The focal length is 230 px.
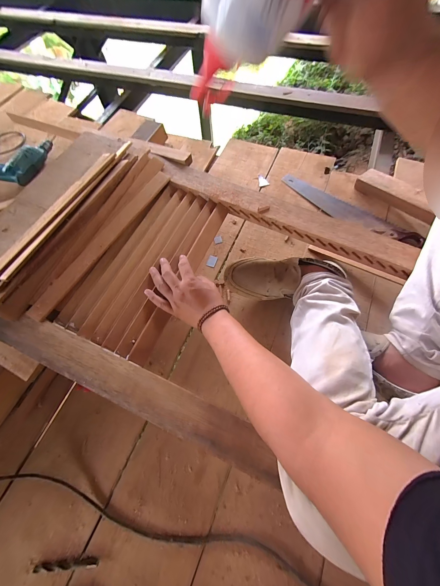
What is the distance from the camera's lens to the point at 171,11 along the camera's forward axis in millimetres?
1748

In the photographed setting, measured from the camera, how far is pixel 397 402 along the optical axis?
1.032 feet

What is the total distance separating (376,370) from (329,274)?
0.653 ft

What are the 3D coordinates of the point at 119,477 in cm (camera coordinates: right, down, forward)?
(-19.8, 36.3, 44.6)

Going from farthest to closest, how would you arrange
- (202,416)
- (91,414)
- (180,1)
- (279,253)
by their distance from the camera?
(180,1)
(279,253)
(91,414)
(202,416)

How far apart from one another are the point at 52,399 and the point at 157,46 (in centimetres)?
211.5

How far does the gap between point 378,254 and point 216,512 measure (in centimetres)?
58.6

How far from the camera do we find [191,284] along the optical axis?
400 mm

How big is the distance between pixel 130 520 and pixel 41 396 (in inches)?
12.35

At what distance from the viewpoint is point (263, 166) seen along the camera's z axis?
2.572 feet

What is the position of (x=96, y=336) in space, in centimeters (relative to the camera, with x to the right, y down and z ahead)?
(-21.7, 7.7, 40.0)

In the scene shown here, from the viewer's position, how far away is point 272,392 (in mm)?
243

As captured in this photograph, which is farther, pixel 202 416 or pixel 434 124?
pixel 202 416

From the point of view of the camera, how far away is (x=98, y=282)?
0.439m

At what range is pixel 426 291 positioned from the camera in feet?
1.302

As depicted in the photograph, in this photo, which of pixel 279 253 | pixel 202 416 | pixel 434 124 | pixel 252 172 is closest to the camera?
pixel 434 124

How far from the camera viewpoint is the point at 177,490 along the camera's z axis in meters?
0.435

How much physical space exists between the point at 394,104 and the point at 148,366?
0.581 metres

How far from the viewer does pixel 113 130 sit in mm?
938

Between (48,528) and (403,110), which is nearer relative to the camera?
(403,110)

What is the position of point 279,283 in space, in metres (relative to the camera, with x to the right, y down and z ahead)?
(0.137, -0.022, 0.524)

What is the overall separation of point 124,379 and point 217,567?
36.9 cm

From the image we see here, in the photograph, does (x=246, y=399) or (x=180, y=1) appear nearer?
(x=246, y=399)
